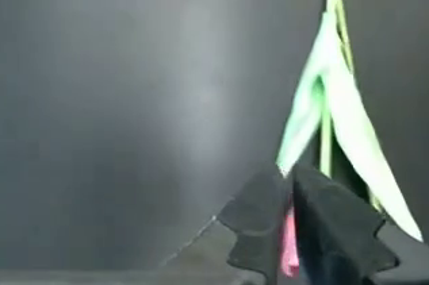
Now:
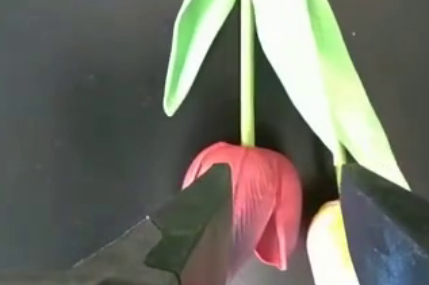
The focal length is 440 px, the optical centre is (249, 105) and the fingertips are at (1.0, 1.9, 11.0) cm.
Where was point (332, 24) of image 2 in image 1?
[373, 133]
